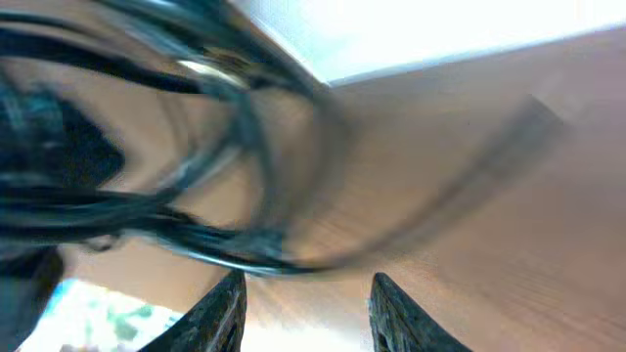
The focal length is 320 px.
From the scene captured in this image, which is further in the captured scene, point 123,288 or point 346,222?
point 123,288

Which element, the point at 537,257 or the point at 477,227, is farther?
the point at 477,227

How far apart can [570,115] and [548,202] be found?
0.125m

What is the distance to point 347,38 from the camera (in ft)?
2.587

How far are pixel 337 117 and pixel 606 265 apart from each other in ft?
2.126

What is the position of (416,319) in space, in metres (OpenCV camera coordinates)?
(0.022, 0.030, 0.066)

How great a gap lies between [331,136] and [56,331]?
8.296 feet

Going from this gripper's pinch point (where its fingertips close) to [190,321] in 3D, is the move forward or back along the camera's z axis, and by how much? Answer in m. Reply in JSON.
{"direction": "back", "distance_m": 0.030}

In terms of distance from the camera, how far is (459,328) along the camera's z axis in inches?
14.56

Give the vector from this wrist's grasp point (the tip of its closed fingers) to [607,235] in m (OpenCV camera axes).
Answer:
(0.296, 0.025, 0.218)

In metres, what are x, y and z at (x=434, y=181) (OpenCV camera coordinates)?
(0.200, 0.011, 0.510)

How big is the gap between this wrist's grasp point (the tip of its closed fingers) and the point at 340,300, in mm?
467

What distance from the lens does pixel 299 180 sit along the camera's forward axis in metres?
0.845

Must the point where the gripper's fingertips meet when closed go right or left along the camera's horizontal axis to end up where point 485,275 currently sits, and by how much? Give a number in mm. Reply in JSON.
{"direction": "right", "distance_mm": 210}

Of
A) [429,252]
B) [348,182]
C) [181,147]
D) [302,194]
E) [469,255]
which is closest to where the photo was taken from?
[469,255]

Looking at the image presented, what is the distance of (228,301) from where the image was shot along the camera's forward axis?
74 mm

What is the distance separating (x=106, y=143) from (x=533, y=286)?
41.2 cm

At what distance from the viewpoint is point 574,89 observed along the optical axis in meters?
0.415

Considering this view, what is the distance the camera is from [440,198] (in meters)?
0.484

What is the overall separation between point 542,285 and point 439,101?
371mm

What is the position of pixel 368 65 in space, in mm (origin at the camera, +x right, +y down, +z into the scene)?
(154, -293, 848)

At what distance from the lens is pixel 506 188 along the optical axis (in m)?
0.415

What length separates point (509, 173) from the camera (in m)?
0.423

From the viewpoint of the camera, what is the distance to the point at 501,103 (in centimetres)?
49.1

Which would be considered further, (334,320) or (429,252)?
(334,320)

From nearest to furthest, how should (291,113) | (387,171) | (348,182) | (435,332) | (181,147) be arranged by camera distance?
1. (435,332)
2. (387,171)
3. (348,182)
4. (181,147)
5. (291,113)

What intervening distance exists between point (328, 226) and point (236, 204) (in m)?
0.381
